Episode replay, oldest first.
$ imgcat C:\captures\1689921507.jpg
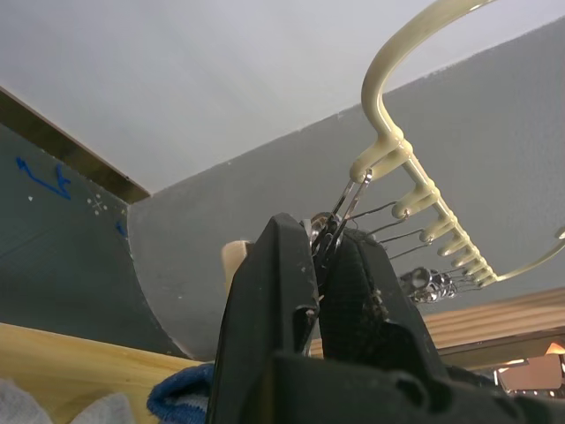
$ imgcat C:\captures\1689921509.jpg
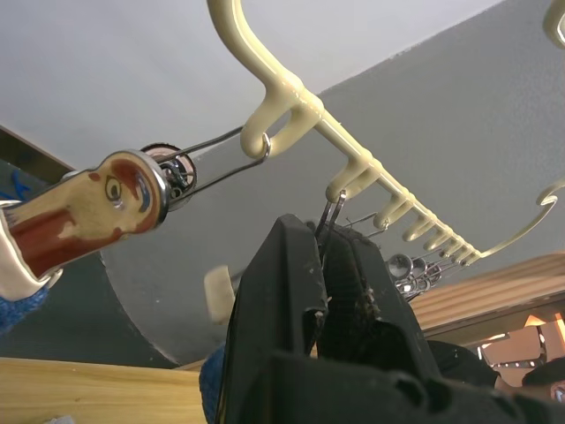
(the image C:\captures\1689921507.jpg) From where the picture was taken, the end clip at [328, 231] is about 9.2cm away.
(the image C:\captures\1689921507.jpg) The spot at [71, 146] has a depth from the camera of 83.4cm.
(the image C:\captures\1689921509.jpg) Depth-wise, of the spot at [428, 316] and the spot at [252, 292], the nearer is the spot at [252, 292].
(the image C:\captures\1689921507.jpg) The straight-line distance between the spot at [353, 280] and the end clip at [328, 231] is 1.9cm.
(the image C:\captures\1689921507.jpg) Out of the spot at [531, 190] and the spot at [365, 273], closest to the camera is the spot at [365, 273].
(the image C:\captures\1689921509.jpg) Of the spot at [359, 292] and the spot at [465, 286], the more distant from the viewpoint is the spot at [465, 286].
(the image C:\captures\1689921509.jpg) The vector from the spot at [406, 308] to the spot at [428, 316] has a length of 48.0cm.
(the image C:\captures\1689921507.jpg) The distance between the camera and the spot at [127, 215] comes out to 104.1cm.
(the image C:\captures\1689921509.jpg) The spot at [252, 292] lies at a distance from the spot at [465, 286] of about 51.4cm.
